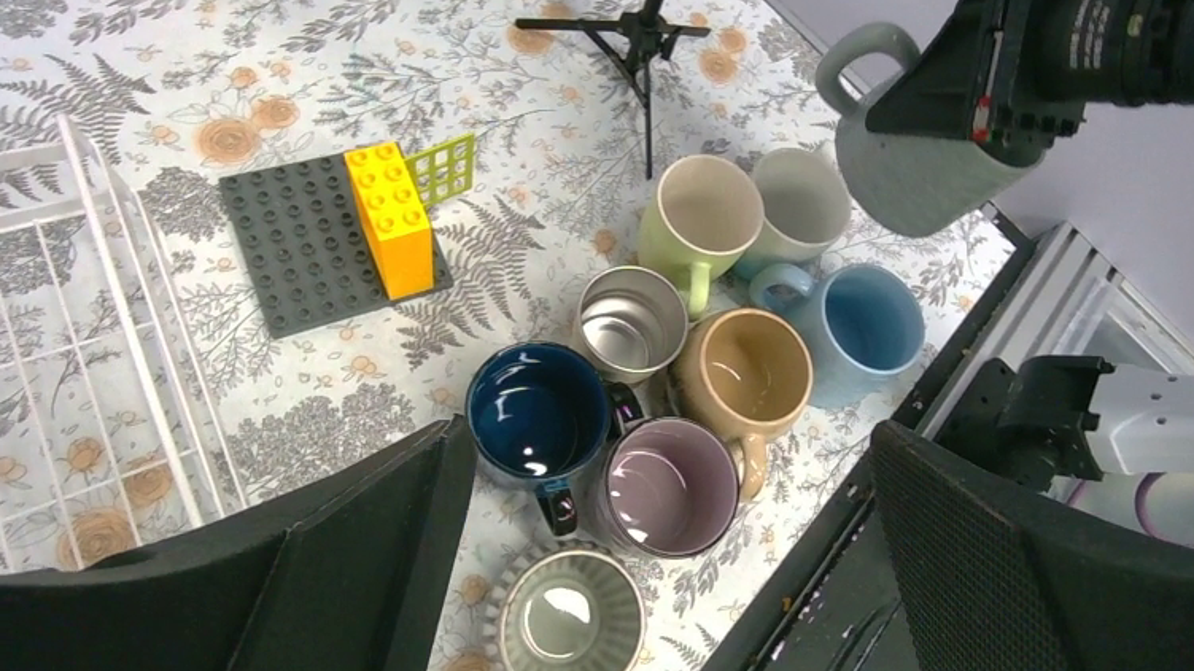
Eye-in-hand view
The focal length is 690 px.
Ignoring the half of the frame that the ribbed grey mug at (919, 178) is missing from, which half remains to look at, left or right?
right

From which side of the photo should a sideways-moving cover start so that the green block at (442, 166) stays visible longer than the ribbed grey mug, right or left?
right

